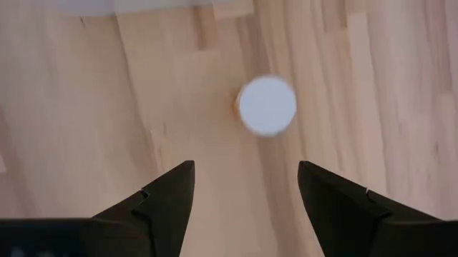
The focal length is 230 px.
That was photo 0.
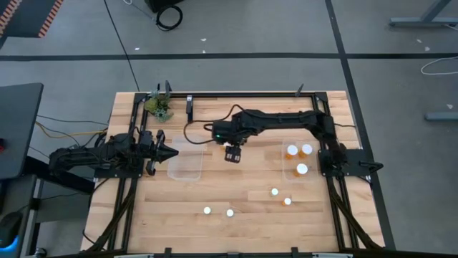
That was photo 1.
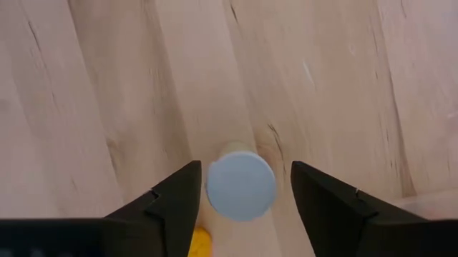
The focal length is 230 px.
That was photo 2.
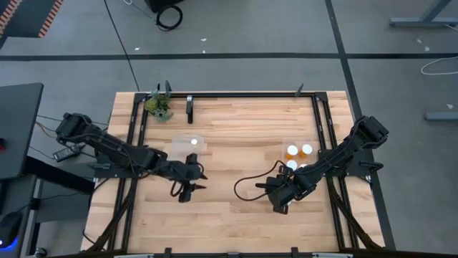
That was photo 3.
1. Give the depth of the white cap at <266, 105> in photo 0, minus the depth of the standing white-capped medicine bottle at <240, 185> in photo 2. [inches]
3.8in
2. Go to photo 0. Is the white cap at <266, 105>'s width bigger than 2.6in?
Nope
